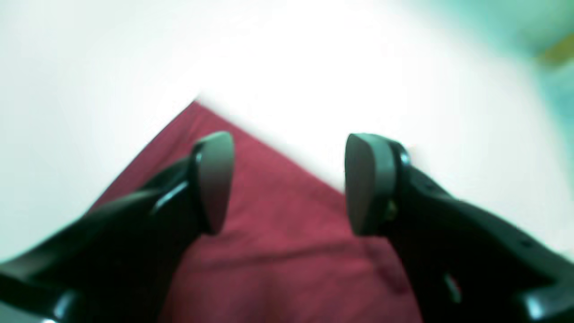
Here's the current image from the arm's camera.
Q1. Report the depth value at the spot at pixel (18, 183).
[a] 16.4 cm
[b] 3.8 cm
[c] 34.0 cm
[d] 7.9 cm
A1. a

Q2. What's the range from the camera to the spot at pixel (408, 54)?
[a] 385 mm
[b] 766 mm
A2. a

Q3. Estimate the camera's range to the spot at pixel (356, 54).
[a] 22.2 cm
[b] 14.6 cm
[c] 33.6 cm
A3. c

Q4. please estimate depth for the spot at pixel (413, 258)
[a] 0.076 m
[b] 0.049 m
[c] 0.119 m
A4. a

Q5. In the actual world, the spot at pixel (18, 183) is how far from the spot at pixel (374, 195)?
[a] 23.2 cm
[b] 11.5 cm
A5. a

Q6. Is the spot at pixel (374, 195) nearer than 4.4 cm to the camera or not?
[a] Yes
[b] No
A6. b

